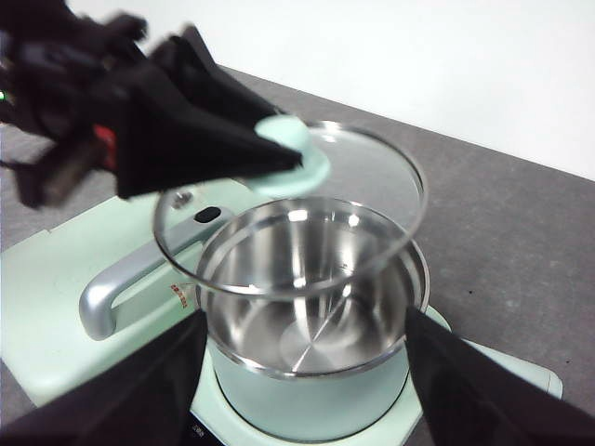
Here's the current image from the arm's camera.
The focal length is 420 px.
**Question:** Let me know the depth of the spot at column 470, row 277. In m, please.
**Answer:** ~0.46 m.

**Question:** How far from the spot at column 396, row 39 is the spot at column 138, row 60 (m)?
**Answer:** ~0.57 m.

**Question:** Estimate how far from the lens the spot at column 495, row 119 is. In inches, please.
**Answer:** ~25 in.

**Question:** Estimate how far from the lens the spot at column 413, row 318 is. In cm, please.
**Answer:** ~11 cm.

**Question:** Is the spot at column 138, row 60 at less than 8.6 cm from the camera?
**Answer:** No.

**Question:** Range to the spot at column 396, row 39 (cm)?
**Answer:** ~67 cm.

